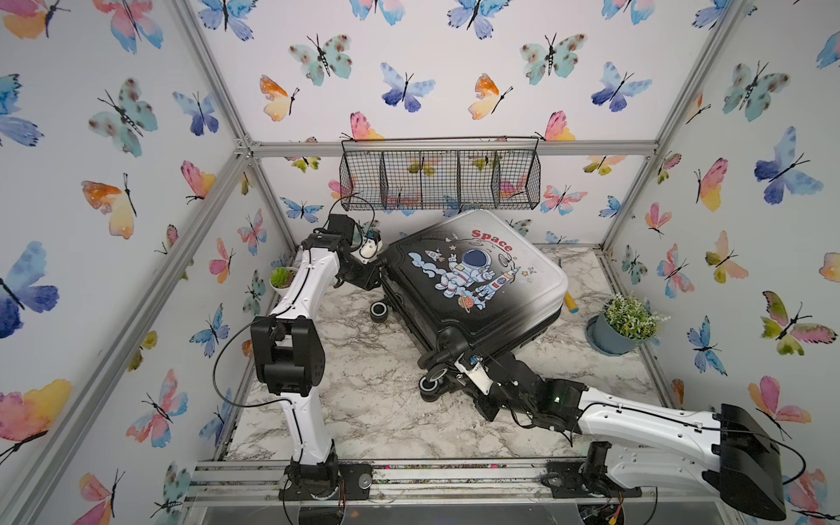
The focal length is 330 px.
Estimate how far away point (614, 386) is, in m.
0.897
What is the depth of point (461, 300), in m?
0.794
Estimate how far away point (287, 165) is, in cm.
101.0
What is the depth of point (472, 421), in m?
0.841
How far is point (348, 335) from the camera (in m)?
1.001
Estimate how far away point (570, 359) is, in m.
0.949
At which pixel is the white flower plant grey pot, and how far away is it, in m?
(626, 321), 0.846 m
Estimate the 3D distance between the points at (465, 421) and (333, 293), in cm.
57.7
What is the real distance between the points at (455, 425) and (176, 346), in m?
0.649
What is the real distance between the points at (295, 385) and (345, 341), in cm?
45.4
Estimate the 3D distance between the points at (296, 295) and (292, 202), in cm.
68.8
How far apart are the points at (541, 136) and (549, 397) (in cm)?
72.6
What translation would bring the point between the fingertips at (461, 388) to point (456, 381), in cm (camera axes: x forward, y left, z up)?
-0.4, 1.2, 1.8
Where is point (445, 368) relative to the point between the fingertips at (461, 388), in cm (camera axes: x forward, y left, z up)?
-5.5, 4.1, 6.2
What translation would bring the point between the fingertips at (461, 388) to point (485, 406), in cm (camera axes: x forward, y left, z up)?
-9.7, -4.1, -0.5
